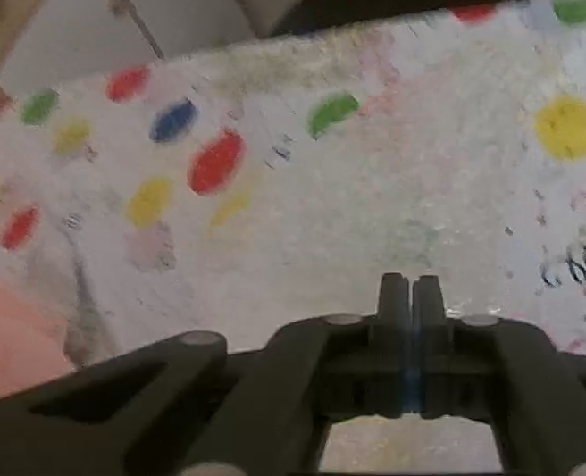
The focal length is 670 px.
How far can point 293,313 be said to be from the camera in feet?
1.194

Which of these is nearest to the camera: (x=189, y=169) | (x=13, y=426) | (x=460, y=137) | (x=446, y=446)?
(x=13, y=426)

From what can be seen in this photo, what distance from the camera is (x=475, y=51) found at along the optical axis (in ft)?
1.370

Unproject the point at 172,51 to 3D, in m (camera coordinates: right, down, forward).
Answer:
(-0.195, -0.286, 1.012)

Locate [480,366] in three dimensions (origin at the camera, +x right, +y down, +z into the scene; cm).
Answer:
(2.9, 2.1, 10.3)

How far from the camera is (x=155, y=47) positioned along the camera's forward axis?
97.2 cm

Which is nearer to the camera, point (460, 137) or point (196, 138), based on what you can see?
point (460, 137)

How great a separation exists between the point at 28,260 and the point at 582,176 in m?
0.395

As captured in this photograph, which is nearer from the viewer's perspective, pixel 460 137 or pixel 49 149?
pixel 460 137

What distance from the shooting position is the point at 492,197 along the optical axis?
0.350 metres

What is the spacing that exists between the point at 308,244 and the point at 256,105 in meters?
0.135

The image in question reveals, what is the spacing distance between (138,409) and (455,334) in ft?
0.182

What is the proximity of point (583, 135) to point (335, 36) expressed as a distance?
0.215 metres

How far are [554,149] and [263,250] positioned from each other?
17.8 cm

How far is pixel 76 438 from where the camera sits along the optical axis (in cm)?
7.4

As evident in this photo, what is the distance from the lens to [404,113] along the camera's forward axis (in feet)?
1.346

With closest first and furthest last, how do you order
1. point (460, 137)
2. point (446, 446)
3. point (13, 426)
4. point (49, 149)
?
point (13, 426) < point (446, 446) < point (460, 137) < point (49, 149)

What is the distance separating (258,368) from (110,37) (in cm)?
86.8

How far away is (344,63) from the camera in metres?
0.461

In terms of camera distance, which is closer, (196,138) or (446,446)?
(446,446)

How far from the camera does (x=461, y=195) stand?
360 mm

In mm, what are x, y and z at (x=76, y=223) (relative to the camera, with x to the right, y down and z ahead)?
(-164, -7, 485)

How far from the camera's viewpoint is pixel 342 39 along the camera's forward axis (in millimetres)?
480
